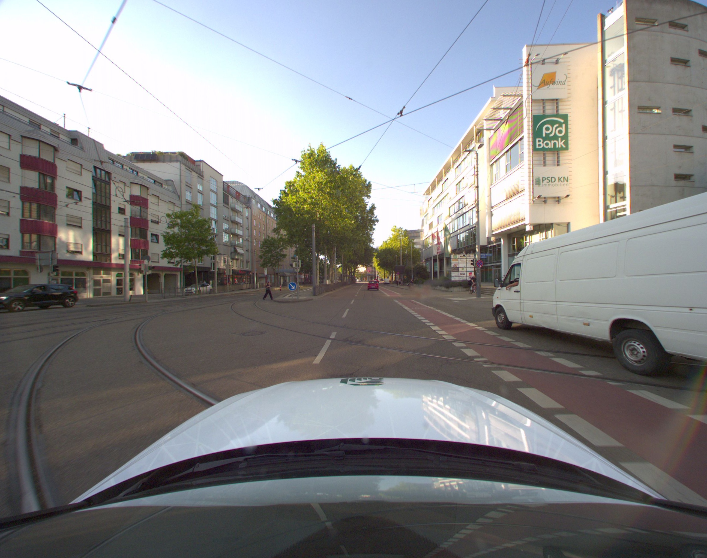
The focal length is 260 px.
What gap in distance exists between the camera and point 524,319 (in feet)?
22.9

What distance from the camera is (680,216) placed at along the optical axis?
3.61m

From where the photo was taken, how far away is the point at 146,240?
3635cm

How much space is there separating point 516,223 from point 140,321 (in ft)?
112

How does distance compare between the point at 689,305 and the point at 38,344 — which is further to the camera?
the point at 38,344

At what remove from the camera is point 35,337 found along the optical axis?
7.78 m

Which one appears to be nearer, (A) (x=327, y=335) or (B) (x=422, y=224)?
(A) (x=327, y=335)

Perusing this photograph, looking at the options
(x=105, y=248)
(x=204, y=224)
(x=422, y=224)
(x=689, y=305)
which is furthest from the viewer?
(x=422, y=224)

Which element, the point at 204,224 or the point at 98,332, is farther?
the point at 204,224

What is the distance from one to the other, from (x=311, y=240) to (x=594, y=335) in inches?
975

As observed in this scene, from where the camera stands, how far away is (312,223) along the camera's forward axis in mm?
25547

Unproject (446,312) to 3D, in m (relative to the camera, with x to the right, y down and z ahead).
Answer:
(4.05, 1.60, 12.13)

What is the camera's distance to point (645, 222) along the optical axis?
160 inches

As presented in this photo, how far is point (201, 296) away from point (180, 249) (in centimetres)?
514

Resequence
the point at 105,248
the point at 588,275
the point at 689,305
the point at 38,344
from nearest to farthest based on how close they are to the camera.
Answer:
1. the point at 689,305
2. the point at 588,275
3. the point at 38,344
4. the point at 105,248

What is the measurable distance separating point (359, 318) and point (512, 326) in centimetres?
518

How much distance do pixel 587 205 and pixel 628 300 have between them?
101ft

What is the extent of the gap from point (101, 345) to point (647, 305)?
11120 mm

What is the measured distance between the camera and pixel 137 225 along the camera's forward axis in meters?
34.3

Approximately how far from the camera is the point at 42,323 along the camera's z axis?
10833 mm

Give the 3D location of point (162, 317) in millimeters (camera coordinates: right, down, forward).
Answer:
(-8740, 1762, 11787)

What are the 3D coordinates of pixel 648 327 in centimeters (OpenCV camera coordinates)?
(459, 78, 418)

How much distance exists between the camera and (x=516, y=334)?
7.21 meters
